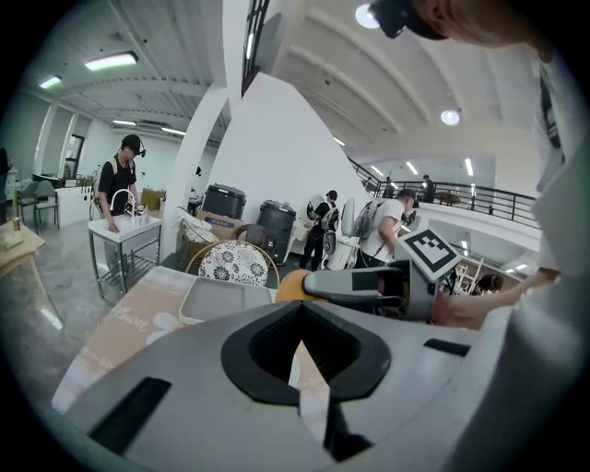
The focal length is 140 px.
Operator: Estimate the distance from the camera to pixel (351, 284). Give it in m. Format: JSON
Robot: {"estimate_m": 0.14}
Operator: Find the distance between pixel (356, 179) and the camera. Give it in m. Format: JSON
Robot: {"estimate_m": 3.19}
Operator: Estimate depth: pixel (248, 203). Give it in m. Format: JSON
Robot: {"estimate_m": 2.51}
Operator: Can you tell if pixel (374, 143) is more than 3 m away from the camera? Format: JSON
Robot: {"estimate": true}
Operator: Estimate how far from the lens pixel (343, 179) is. Give it in m. Format: JSON
Robot: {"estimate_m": 3.08}
